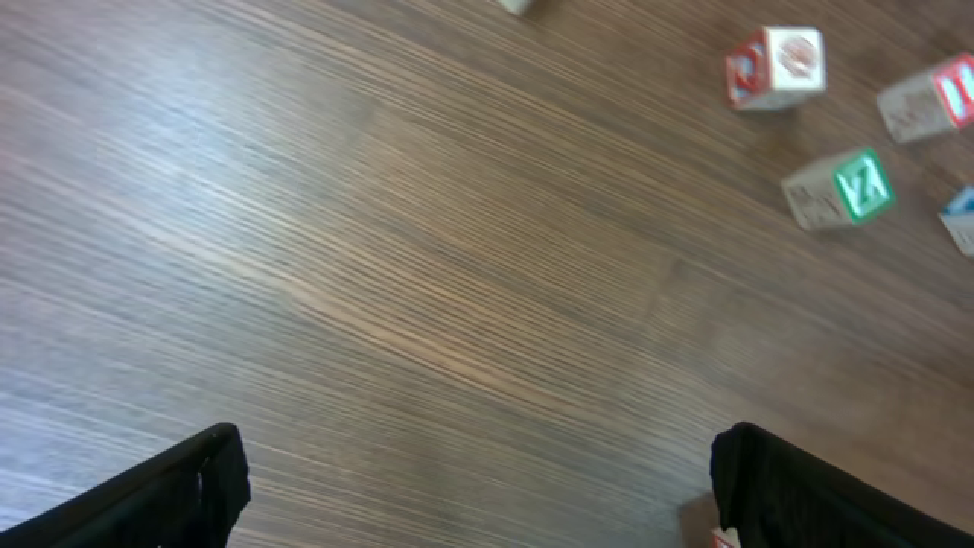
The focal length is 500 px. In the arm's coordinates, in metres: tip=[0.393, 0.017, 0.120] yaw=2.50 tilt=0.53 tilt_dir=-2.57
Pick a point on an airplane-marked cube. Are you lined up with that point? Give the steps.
Airplane-marked cube: at (776, 66)
Spot straight below the gripper: (425, 360)
Offset right in the picture ≈ 0.162 m
Offset up in the picture ≈ 0.141 m
Picture right, in the arm's axes = (cos(yaw), sin(yaw)) = (cos(2.50), sin(2.50)) = (-0.801, 0.598)
Picture up, in the arm's axes = (-sin(yaw), cos(yaw)) = (-0.598, -0.801)
Move = offset right * picture right + offset up * picture up = 0.162 * (-0.801, 0.598) + 0.141 * (-0.598, -0.801) = (-0.214, -0.016) m
Goal = tip + move = (0.393, 0.017) + (-0.214, -0.016) = (0.179, 0.001) m
Distance to move = sqrt((-0.214)^2 + (-0.016)^2) = 0.215 m
Lined up (within 0.02 m)? 0.215 >= 0.02, so no
